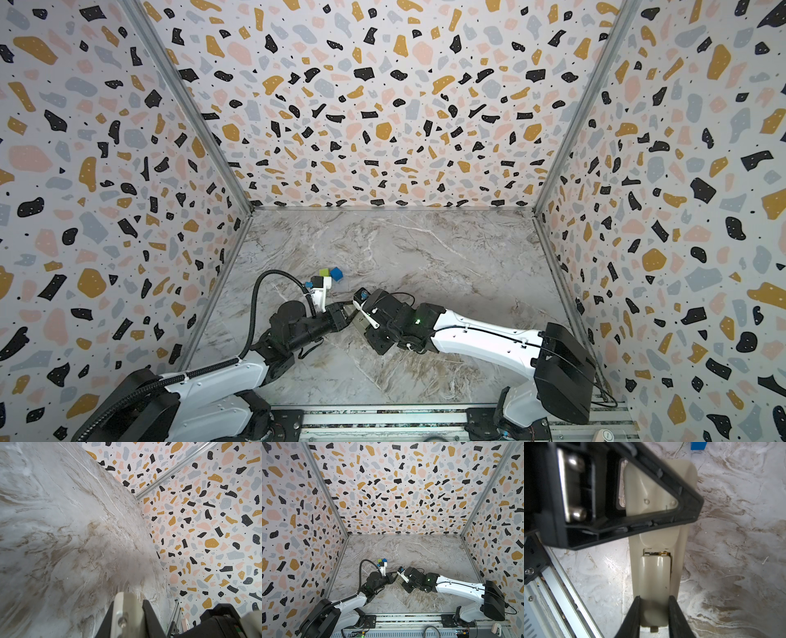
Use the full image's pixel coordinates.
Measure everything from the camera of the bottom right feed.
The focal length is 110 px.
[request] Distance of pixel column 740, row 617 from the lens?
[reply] Approximately 19.0 centimeters.
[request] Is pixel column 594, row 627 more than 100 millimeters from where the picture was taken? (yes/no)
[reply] yes
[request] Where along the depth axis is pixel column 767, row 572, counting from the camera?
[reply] It's 19.6 centimeters away.
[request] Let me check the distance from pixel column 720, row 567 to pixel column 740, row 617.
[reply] approx 8.1 centimeters
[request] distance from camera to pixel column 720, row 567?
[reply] About 20.4 centimeters from the camera.
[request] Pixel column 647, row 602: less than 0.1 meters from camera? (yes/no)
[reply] yes
